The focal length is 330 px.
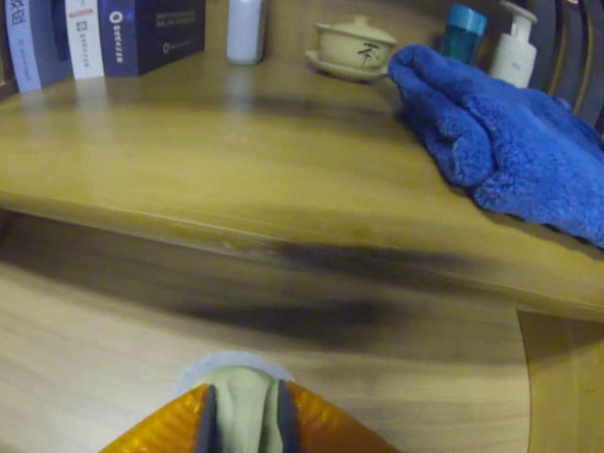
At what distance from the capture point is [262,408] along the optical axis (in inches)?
4.42

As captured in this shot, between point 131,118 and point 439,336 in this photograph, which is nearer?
point 131,118

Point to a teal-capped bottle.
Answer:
(462,32)

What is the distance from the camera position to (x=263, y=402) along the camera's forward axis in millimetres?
116

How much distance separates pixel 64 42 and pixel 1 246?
24.0 cm

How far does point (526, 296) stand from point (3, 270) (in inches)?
13.75

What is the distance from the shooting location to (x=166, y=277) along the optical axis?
0.215 metres

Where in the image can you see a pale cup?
(240, 403)

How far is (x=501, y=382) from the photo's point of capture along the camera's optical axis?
7.39 inches

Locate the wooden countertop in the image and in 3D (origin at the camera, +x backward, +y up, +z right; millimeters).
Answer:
(219, 158), at (-144, 36, -36)

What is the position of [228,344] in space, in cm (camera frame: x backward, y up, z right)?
(-18.4, -8.1, -4.3)

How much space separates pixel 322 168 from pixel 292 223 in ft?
0.153

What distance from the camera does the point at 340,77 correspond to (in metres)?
0.290

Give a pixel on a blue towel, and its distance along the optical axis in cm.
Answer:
(515, 148), 12.4 cm

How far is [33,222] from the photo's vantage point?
0.772 ft

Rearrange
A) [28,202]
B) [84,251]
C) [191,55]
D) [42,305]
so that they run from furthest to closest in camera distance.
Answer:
[191,55] → [84,251] → [42,305] → [28,202]

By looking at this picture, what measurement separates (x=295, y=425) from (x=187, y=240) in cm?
8.3

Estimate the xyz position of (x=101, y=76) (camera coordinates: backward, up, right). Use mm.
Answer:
(-244, 172, -178)

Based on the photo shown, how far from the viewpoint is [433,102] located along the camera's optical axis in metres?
0.169

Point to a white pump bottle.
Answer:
(515, 46)

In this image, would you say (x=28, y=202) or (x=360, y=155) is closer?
(x=28, y=202)

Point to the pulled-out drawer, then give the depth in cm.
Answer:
[77, 332], 16.9 cm

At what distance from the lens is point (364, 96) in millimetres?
264
